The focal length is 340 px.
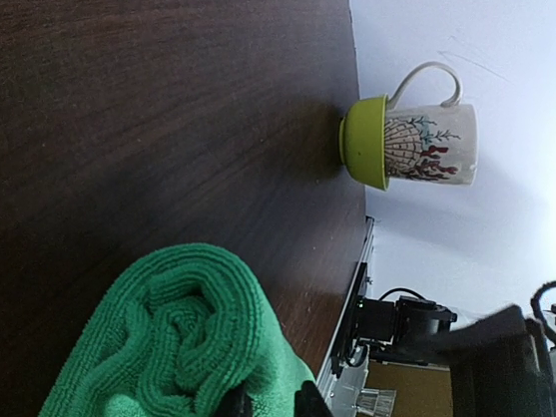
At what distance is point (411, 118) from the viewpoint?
1.048 ft

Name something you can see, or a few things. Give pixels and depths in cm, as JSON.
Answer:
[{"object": "mug", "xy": [411, 142], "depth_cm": 31.7}]

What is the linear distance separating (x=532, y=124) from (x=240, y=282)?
572 mm

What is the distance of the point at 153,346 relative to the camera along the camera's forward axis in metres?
0.09

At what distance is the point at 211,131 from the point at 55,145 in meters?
0.08

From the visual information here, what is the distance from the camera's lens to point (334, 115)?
0.34 meters

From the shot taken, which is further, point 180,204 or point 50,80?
point 180,204

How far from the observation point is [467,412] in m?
0.16

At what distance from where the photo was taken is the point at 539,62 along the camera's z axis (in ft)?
1.26

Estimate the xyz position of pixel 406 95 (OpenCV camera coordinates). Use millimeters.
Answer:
(210, -186, 503)

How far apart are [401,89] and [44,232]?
1.128 feet

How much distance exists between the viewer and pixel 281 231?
23.2 centimetres

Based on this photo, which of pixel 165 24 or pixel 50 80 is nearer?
pixel 50 80

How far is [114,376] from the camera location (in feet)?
0.26

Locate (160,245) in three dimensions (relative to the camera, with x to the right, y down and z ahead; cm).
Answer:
(-4.5, 1.4, 12.2)

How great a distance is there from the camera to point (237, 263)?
0.10 metres

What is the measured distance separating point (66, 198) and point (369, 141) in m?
0.29

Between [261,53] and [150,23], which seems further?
[261,53]
